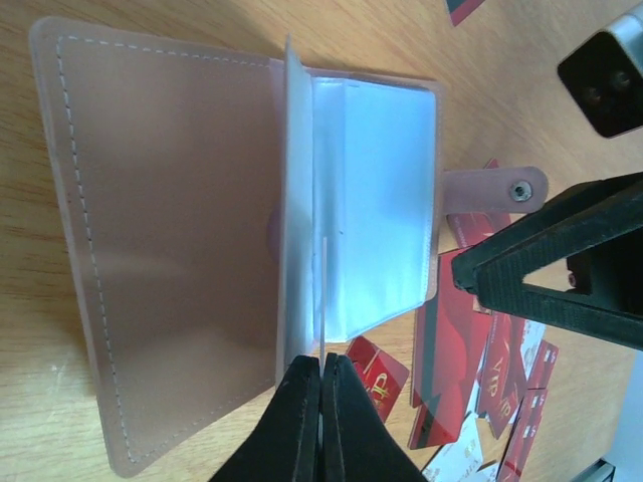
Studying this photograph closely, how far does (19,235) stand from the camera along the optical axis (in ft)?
0.305

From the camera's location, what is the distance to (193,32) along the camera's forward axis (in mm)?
110

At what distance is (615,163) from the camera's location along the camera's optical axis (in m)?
0.372

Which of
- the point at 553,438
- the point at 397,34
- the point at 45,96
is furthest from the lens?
the point at 553,438

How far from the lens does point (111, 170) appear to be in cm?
10.1

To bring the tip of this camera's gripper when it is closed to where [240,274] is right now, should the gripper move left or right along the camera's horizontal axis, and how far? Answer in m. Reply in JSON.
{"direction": "left", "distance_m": 0.026}

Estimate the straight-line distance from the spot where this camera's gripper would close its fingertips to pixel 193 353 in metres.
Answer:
0.049

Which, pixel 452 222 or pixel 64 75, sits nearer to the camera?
pixel 64 75

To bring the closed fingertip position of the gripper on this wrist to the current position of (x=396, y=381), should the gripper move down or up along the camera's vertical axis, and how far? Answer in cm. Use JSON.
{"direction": "down", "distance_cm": 4.0}

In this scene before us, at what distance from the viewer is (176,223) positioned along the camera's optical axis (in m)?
0.114

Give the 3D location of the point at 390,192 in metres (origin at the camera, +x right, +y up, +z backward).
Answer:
(0.029, 0.018, -0.156)

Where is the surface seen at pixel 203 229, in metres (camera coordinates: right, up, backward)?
(-0.035, 0.003, -0.120)

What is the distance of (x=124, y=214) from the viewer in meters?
0.104

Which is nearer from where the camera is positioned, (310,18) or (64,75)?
(64,75)

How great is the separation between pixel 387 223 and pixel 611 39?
0.107 meters

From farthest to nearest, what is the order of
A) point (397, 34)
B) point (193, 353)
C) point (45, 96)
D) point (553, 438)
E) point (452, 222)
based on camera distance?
point (553, 438) > point (452, 222) > point (397, 34) > point (193, 353) > point (45, 96)

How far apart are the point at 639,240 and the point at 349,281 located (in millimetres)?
132

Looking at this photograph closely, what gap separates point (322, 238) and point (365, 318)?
4.0 centimetres

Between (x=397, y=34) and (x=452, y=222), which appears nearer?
(x=397, y=34)

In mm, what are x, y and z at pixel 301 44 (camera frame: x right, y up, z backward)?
(-6, 65, -132)

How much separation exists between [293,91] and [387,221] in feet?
0.211

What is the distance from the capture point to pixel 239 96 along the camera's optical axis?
0.396ft

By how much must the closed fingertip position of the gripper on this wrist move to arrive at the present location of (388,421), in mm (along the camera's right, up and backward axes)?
(36, -62, -109)

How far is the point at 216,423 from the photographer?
13.7cm

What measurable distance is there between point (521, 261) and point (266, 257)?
89mm

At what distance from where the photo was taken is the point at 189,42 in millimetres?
109

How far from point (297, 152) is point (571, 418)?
0.482 m
